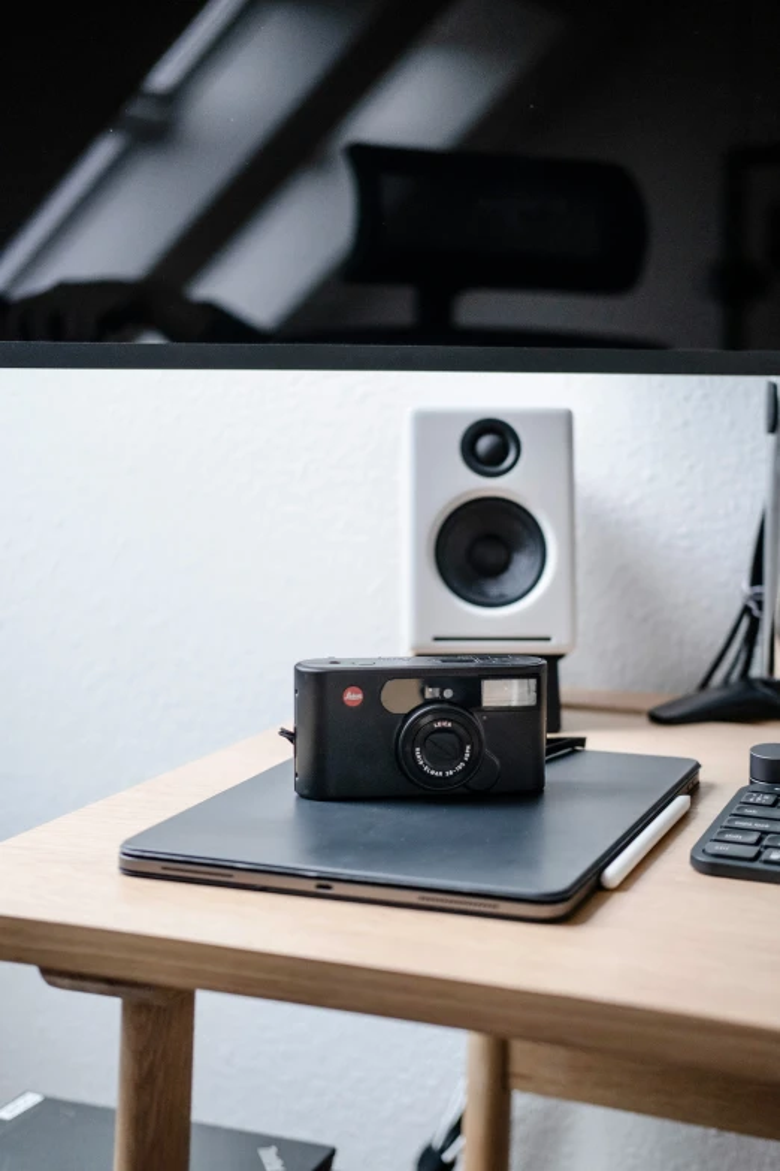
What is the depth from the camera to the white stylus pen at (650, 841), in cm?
55.4
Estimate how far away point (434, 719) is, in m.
0.629
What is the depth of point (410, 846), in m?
0.540
